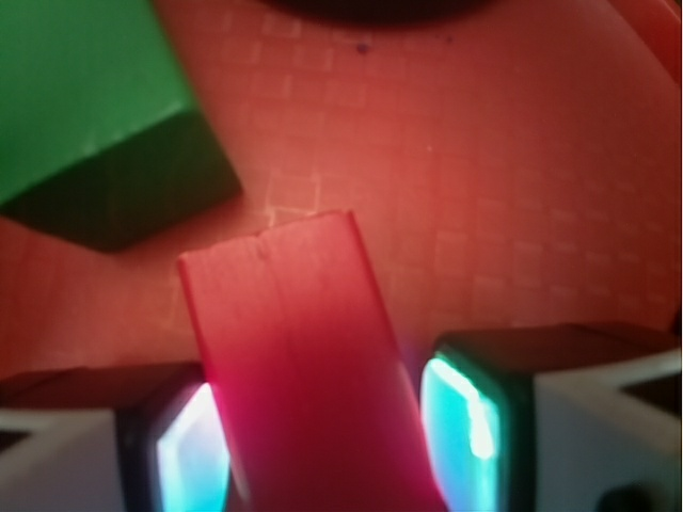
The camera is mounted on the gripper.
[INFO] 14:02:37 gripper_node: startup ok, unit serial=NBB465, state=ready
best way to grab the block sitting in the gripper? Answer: squeeze its long sides evenly
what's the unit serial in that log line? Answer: NBB465
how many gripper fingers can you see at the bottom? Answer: two
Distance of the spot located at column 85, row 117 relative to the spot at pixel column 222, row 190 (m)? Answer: The spot at pixel column 222, row 190 and the spot located at column 85, row 117 sit about 0.026 m from each other.
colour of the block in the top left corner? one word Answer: green
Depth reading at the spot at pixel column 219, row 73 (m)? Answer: The distance from the camera to the spot at pixel column 219, row 73 is 0.072 m.
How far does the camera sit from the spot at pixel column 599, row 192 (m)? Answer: The camera sees the spot at pixel column 599, row 192 at a depth of 0.072 m.
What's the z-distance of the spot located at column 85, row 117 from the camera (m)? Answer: The spot located at column 85, row 117 sits 0.042 m from the camera.
